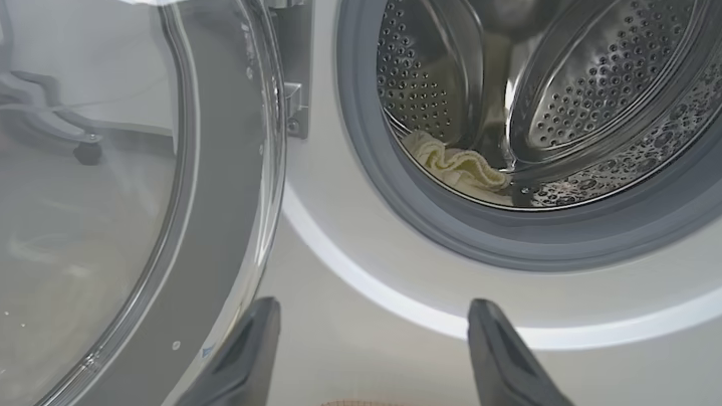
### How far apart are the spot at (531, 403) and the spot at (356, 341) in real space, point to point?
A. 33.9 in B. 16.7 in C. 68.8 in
B.

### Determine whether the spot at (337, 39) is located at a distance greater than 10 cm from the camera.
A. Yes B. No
A.

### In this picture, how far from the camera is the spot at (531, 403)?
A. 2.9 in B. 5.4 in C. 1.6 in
A.

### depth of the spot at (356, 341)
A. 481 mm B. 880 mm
A.

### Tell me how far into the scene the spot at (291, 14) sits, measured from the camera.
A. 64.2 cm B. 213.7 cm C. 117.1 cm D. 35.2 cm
D.

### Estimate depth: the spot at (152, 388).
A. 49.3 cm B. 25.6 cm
B.

